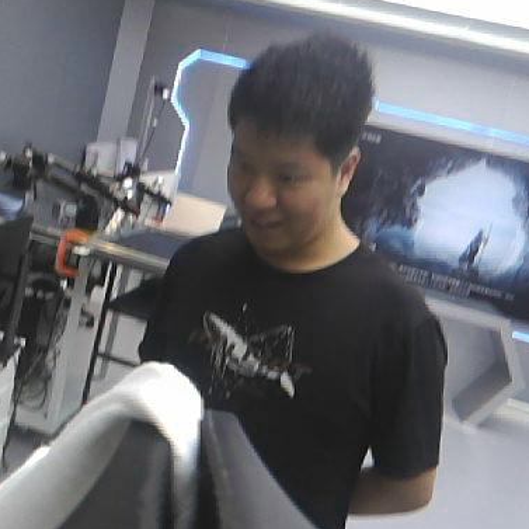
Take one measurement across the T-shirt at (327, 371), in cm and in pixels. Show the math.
Real span ~ 50.0 cm
Edges: (192, 241), (428, 468)
Span in the image = sqrt((428 - 192)**2 + (468 - 241)**2) = 327 px
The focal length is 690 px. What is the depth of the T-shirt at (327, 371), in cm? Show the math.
Depth = focal length * real span / span in the image = 690 * 50.0 / 327 = 105.5 cm
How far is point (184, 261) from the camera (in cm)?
113.3
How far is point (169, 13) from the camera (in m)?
5.842
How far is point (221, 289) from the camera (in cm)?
107.0
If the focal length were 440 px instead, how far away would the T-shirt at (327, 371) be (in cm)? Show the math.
Depth = focal length * real span / span in the image = 440 * 50.0 / 327 = 67.3 cm
